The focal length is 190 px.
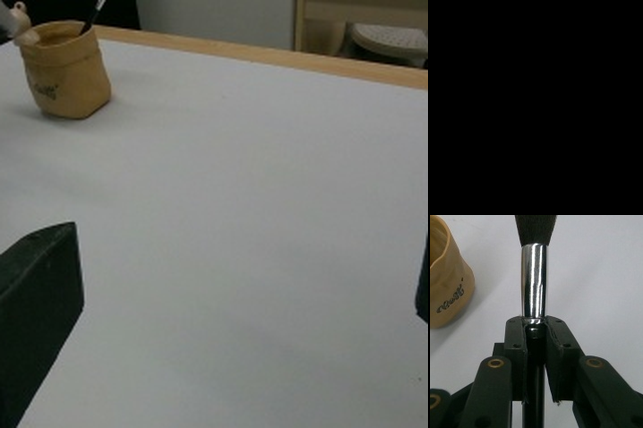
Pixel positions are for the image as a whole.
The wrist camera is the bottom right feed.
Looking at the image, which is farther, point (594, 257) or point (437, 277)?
point (594, 257)

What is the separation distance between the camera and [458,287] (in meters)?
0.174

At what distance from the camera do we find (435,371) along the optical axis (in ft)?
0.602

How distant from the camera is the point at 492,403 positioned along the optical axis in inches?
2.00

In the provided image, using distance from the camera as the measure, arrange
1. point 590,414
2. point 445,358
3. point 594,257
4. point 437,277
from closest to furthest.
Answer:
point 590,414
point 437,277
point 445,358
point 594,257

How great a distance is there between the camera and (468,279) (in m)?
0.186

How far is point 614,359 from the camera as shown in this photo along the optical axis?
197 mm

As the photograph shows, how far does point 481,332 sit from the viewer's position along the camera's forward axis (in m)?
0.198

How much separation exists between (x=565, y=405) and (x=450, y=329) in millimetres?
136

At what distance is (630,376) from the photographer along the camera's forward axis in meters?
0.193

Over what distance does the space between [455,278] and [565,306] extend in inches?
4.51

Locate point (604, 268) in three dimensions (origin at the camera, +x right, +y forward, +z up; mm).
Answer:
(76, 229, 60)

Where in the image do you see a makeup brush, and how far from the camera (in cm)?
(533, 281), 8.3 cm

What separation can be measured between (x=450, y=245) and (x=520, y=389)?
124mm

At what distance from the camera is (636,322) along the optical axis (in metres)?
0.211

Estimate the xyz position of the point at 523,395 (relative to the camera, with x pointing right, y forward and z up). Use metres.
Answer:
(-0.006, 0.080, -0.030)

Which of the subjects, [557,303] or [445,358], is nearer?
[445,358]

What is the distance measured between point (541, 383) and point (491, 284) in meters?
0.154
